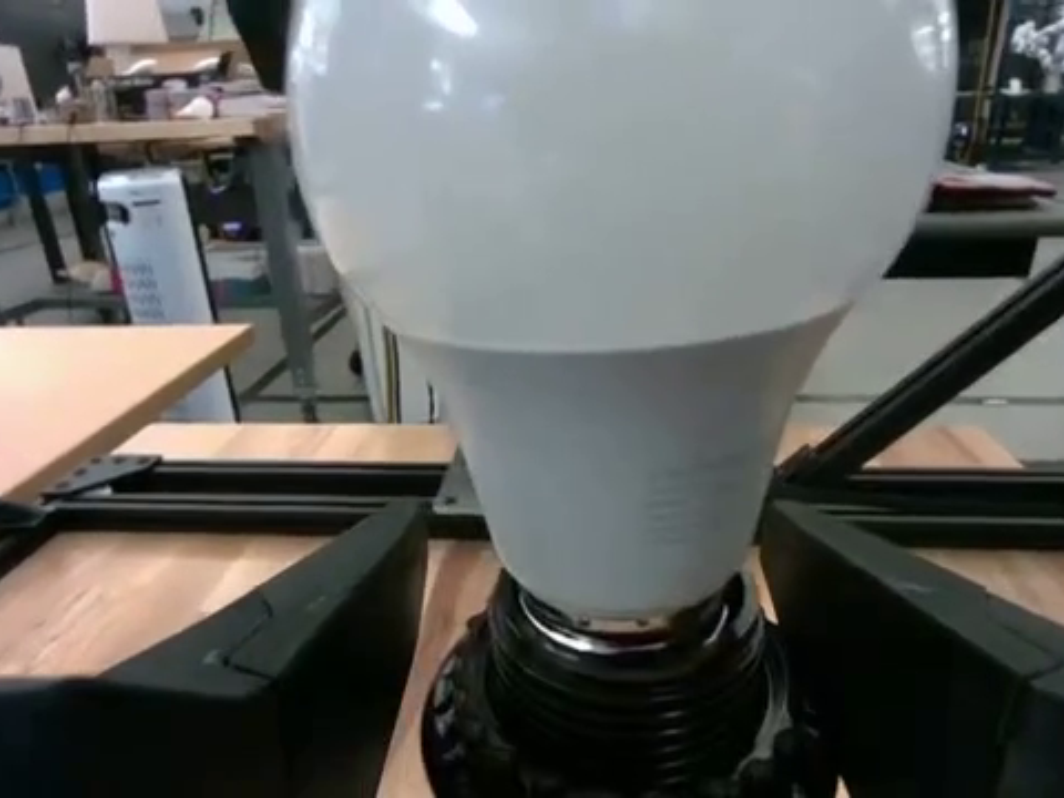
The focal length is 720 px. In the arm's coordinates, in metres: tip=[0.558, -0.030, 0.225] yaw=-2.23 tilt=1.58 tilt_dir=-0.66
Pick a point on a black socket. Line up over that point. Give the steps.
Black socket: pixel (606, 699)
Where the gripper would land: below the image
Gap right in the image ~ -0.002 m
Gap up in the image ~ -0.033 m (as if seen from straight overhead; perspective puts the point's pixel above the landing spot)
Image right, in the arm's axes = (cos(yaw), sin(yaw)) = (cos(-2.23), sin(-2.23)) = (-0.612, -0.790)
Image up, in the arm's axes = (-sin(yaw), cos(yaw)) = (0.790, -0.612)
Move = gap right * image right + gap up * image up = -0.002 * (-0.612, -0.790) + (-0.033) * (0.790, -0.612) = (-0.025, 0.022) m
Target = tip + move = (0.558, -0.030) + (-0.025, 0.022) = (0.533, -0.008) m
Distance to move = sqrt((-0.025)**2 + 0.022**2) = 0.033 m
Already lined up (within 0.02 m)? 0.033 >= 0.02, so no
